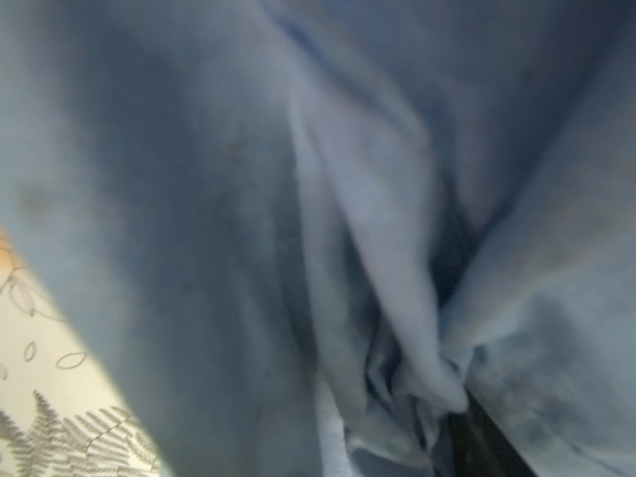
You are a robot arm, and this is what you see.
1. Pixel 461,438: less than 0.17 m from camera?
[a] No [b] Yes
b
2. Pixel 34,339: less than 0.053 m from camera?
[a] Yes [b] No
b
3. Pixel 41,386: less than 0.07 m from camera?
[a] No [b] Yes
a
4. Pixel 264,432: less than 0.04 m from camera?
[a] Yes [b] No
b
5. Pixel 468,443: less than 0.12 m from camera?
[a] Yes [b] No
a
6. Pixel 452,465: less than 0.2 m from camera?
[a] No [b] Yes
b
